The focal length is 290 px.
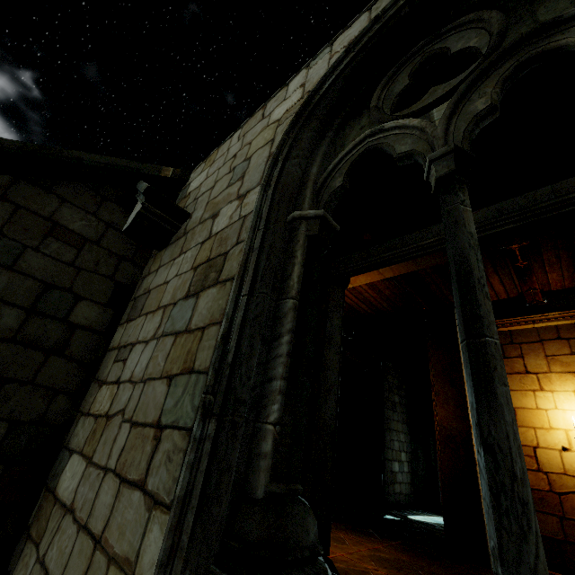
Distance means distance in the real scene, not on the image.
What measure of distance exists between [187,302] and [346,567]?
14.7 feet

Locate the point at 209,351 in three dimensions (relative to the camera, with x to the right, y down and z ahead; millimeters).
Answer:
(-535, 442, 1979)

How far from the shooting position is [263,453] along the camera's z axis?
150 centimetres

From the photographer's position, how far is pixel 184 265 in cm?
312

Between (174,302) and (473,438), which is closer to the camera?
(174,302)

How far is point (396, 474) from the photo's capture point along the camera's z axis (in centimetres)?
1066

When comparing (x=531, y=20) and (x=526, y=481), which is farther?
(x=531, y=20)

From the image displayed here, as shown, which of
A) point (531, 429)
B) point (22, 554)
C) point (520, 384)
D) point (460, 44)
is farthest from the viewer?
point (520, 384)

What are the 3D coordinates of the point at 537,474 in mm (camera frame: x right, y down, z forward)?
(4756, 3561, 5465)

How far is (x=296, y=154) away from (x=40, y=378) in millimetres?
3561

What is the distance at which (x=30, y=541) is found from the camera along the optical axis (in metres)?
2.58

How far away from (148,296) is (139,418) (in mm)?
1641

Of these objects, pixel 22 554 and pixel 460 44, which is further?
pixel 22 554

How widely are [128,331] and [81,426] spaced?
106 cm

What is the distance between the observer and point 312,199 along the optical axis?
93.8 inches

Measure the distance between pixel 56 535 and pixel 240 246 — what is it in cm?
273

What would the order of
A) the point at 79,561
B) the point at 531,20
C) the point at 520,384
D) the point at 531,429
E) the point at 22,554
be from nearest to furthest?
1. the point at 531,20
2. the point at 79,561
3. the point at 22,554
4. the point at 531,429
5. the point at 520,384

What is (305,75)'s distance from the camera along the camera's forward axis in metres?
3.29

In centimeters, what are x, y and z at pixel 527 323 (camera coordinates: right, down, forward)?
(543, 82, 649)

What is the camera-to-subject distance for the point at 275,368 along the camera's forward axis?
1713 mm

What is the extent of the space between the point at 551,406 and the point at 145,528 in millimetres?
7425

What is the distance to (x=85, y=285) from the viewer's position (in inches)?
143

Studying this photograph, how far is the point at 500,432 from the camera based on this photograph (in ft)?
3.25
